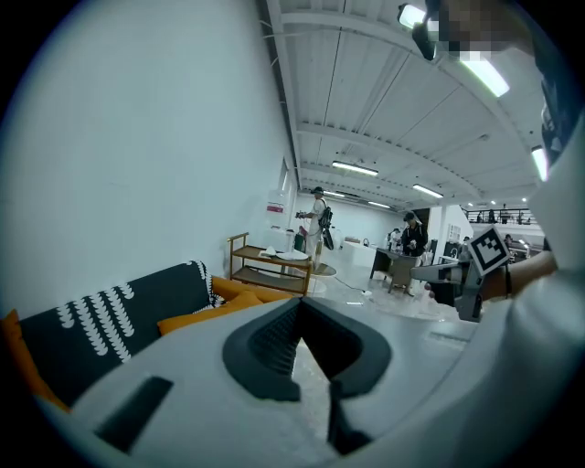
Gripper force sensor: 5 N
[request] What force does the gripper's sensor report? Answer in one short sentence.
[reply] The gripper's force sensor reports 5 N.
[request] Say whether point <337, 171> is located less than 9 m from the camera that shot this.
[reply] Yes.
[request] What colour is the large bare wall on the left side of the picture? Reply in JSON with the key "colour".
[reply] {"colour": "white"}
[request] what depth is point <316, 144> at
Answer in a sentence.
[reply] Looking through the camera, point <316, 144> is about 2.77 m away.
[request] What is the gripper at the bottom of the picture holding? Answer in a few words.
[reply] Nothing, it's empty
[request] How far away does point <258, 127> sit from the point where this was shot? Answer in a sentence.
[reply] The camera depth at point <258, 127> is 1.20 m.
[request] Camera-to-flat cushion @ <204, 315> range? Answer in a sentence.
[reply] The distance from the camera to the flat cushion @ <204, 315> is 0.48 m.
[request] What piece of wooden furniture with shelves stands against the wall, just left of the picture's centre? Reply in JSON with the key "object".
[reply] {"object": "cart"}
